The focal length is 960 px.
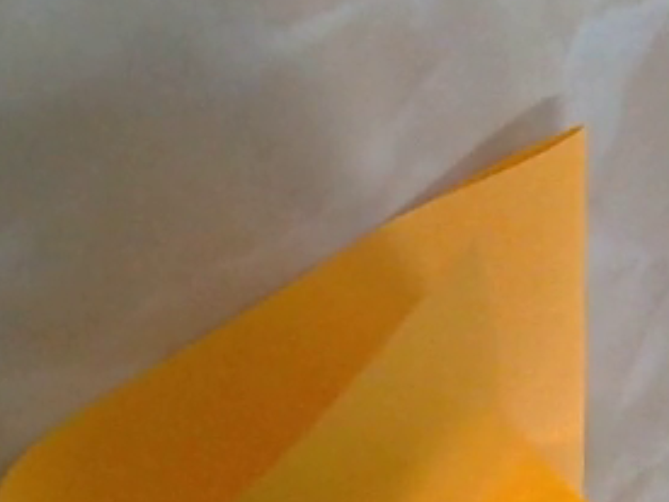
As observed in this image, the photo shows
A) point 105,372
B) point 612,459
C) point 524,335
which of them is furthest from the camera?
point 612,459

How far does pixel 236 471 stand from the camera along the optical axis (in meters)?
0.07

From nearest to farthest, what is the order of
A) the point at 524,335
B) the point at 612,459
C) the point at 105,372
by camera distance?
the point at 105,372 → the point at 524,335 → the point at 612,459

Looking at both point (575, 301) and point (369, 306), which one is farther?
point (575, 301)

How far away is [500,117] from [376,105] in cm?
1.6

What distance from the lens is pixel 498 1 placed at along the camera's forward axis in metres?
0.08

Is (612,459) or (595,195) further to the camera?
(612,459)

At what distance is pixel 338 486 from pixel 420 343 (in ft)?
0.04

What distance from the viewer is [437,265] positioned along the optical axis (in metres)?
0.08

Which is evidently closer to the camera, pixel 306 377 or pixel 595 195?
pixel 306 377

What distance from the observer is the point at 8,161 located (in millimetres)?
53

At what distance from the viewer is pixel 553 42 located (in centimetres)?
8.5

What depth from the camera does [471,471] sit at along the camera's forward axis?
0.09 meters

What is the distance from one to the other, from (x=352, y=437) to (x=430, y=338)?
11mm

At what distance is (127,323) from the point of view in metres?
0.06

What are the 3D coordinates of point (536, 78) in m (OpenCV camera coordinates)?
(0.018, -0.015, 0.085)

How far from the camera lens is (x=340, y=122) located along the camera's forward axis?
0.07 meters

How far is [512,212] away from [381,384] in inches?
0.82

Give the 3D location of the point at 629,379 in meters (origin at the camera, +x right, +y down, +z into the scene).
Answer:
(0.036, 0.016, 0.116)

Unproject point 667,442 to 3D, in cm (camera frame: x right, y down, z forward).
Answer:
(4.7, 2.7, 13.1)

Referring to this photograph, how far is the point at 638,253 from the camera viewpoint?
0.11m

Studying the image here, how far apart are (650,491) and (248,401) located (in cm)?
8.4
